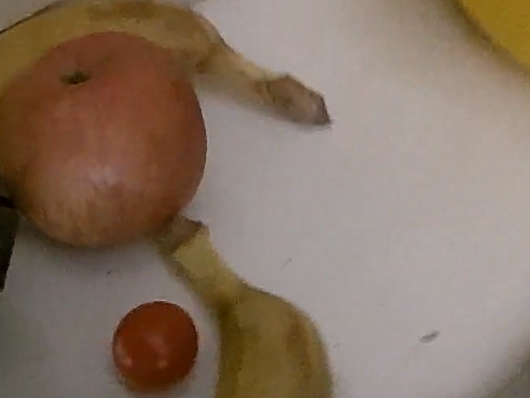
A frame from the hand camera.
For grasp planning: is the width of the tomato near (156, 340) more than 10 millimeters? (Y/N)
=> Y
Does the tomato near (156, 340) have to shift right or left so it's in the horizontal middle of the photo?
=> right
